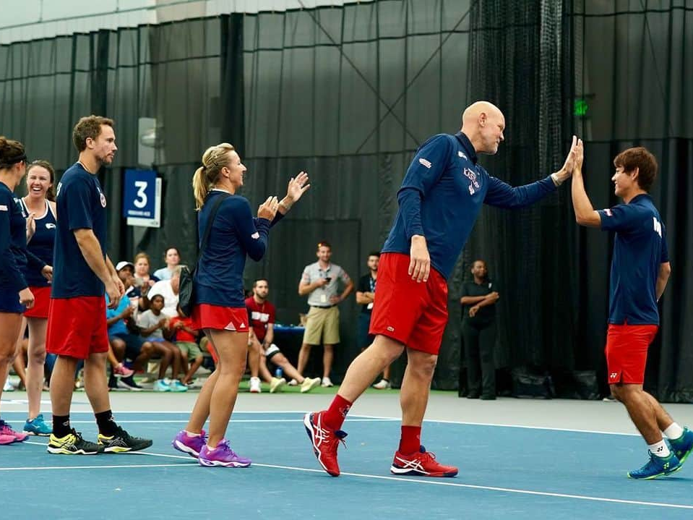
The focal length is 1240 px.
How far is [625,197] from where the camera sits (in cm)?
706

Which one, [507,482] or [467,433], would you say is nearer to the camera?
[507,482]

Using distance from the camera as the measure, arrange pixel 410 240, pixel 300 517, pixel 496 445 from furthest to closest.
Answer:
pixel 496 445 > pixel 410 240 > pixel 300 517

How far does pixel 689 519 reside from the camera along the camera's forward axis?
16.6 feet

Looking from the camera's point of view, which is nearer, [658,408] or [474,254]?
[658,408]

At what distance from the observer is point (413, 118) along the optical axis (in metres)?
15.4

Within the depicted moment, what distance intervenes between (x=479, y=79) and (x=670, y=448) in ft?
26.7

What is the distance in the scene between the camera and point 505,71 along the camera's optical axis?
1414cm

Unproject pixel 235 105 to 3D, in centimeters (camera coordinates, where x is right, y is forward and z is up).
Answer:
(-149, 1677, 208)

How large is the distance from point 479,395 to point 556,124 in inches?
123

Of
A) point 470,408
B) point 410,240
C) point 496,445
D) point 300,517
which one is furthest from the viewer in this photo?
point 470,408

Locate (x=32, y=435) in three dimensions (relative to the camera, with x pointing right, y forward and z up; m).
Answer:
(-2.05, 8.13, -1.15)

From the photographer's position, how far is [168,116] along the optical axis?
17.4 m

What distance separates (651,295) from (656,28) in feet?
24.9

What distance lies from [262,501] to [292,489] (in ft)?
1.42

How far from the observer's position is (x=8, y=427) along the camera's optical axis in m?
7.65

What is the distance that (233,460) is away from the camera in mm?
6531

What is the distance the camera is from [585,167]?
45.9 feet

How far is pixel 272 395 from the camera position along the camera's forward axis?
14102mm

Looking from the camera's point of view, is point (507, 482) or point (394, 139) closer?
point (507, 482)

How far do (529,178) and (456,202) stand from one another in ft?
24.9

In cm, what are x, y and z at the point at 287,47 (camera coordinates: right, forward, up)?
(-77, 1642, 280)

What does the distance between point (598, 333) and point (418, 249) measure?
8364mm
